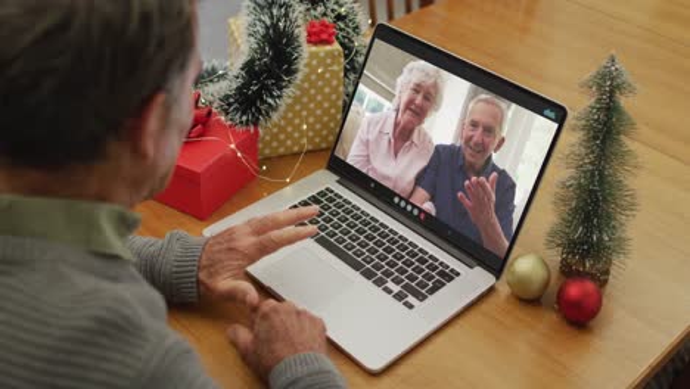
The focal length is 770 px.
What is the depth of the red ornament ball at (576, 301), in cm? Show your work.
Edge pixels: (579, 277), (579, 326)
Real size ≈ 6.3 cm
Apparent size = 326 − 277 = 49 px
Depth = focal length × real size ÷ apparent size = 770 × 6.3 ÷ 49 = 99.0 cm
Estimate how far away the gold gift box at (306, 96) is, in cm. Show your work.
Edge pixels: (229, 18), (329, 147)
Real size ≈ 27.3 cm
Apparent size = √((329 − 229)² + (147 − 18)²) = 163 px
Depth = focal length × real size ÷ apparent size = 770 × 27.3 ÷ 163 = 129.0 cm
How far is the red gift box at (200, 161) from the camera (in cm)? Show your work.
Edge pixels: (238, 127), (190, 216)
Real size ≈ 15.3 cm
Apparent size = √((238 − 190)² + (216 − 127)²) = 101 px
Depth = focal length × real size ÷ apparent size = 770 × 15.3 ÷ 101 = 116.6 cm
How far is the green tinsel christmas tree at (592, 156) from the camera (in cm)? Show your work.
Edge pixels: (612, 54), (568, 276)
Real size ≈ 30.1 cm
Apparent size = √((612 − 568)² + (276 − 54)²) = 226 px
Depth = focal length × real size ÷ apparent size = 770 × 30.1 ÷ 226 = 102.6 cm
